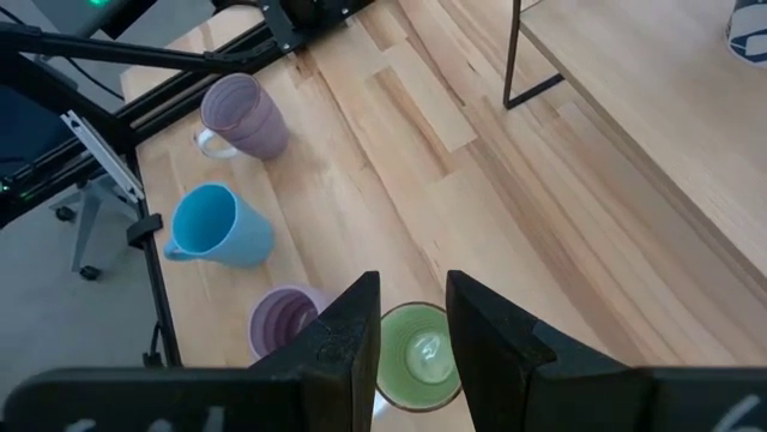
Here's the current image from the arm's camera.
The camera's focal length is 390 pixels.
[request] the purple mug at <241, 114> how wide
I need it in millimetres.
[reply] It measures about 100 mm.
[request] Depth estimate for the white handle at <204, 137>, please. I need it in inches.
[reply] It's 19.7 in away.
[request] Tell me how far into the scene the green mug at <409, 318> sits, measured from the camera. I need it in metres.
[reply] 0.359 m or so.
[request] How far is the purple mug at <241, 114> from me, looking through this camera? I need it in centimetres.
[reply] Maybe 50.9 cm.
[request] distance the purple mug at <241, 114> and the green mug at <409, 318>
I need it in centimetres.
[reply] The distance is about 34.4 cm.
